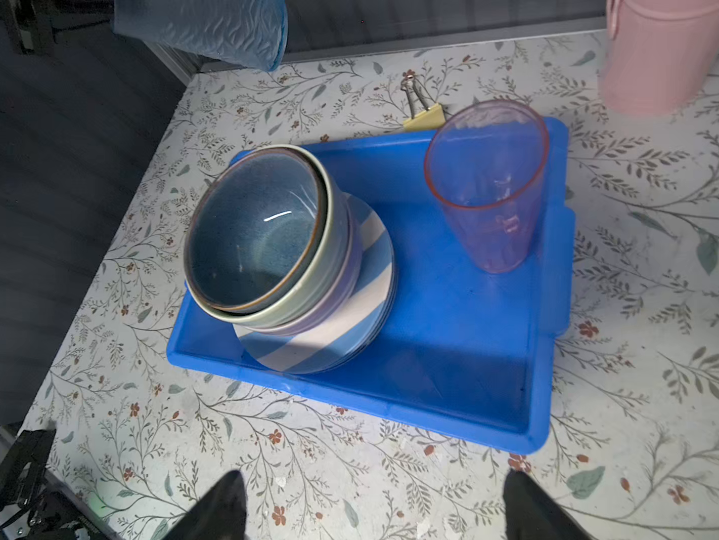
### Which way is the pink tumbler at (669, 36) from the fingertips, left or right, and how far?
right: 24.3 centimeters

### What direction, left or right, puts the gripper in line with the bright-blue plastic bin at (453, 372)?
right

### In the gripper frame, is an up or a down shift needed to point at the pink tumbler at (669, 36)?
up

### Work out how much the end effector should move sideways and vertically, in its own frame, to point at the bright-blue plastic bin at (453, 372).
right: 7.8 centimeters, down: 12.5 centimeters

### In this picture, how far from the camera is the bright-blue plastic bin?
33.4 centimeters

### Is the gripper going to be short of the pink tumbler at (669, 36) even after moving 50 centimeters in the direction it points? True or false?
false

